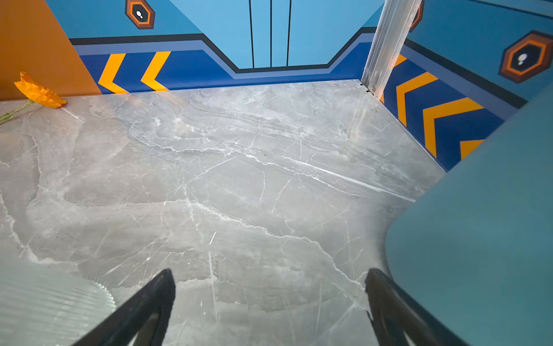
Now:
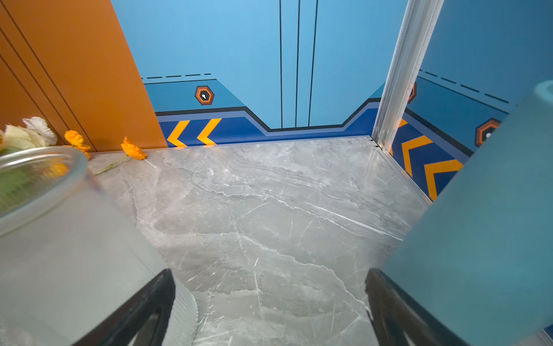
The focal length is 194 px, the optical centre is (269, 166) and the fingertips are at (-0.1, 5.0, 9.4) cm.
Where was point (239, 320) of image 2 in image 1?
[182, 325]
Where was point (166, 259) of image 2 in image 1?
[76, 243]
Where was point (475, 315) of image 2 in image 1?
out of view
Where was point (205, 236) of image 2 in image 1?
[141, 207]
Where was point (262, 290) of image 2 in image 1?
[219, 278]
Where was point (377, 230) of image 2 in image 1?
[373, 187]
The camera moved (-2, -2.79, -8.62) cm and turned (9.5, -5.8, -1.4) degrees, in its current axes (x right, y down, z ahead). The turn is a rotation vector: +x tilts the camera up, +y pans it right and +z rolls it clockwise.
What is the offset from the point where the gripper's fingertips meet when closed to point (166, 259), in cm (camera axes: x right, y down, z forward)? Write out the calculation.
In image 1: (76, 243)
Lens distortion: small
Corrected for the turn = (76, 243) rotated by (-9.5, 5.8, 1.4) degrees = (97, 269)
Parallax in x = 97 - 166 = -69 px
Pixels from centre = 97 - 269 = -172 px
Depth = (focal length * move right - pixels from centre * move ahead) / parallax = (194 * (-2) - (-172) * (-8.62)) / (-69) = (-388 - 1482.64) / (-69) = -1870.64 / (-69) = 27.1 cm
Right of the camera ≈ -14.5 cm
Down from the camera ≈ 12.1 cm
Offset = (right, down, depth) - fingertips = (-14.5, 12.1, 27.1) - (-0.1, 5.0, 9.4) = (-14.4, 7.1, 17.7) cm
Is that point where the fingertips would close? no
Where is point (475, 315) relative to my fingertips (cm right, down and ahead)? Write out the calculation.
In image 1: out of view, so can't triangulate
Depth ≈ 14.5 cm
Right of the camera ≈ 15.4 cm
Down from the camera ≈ 10.4 cm
Offset = (right, down, depth) - fingertips = (15.4, 10.4, 14.5) - (-0.1, 5.0, 9.4) = (15.5, 5.4, 5.1) cm
Is that point where the fingertips would close? no
